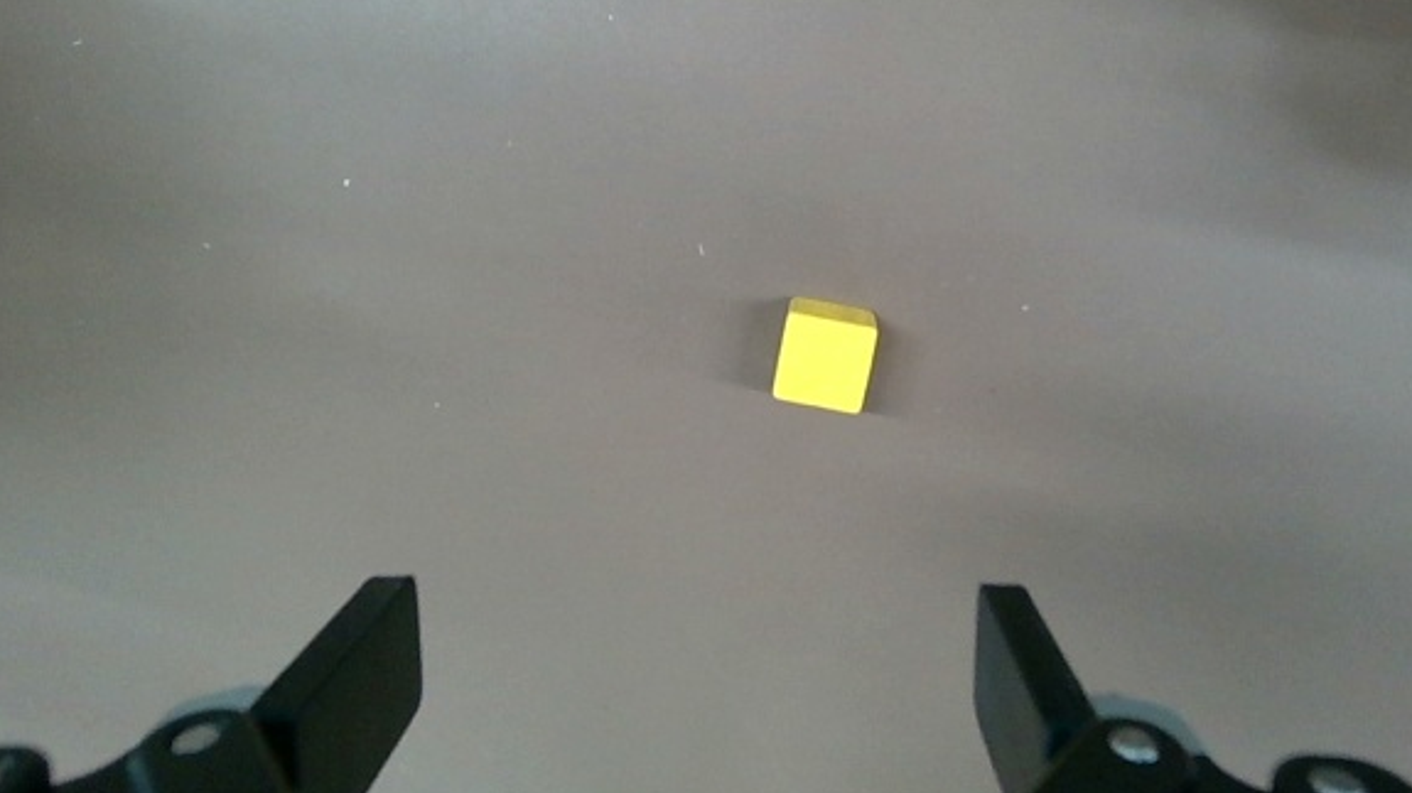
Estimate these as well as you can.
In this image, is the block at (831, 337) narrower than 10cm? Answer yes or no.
yes

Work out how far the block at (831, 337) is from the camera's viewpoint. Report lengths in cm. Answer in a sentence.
The distance between the lens and the block at (831, 337) is 51.5cm.

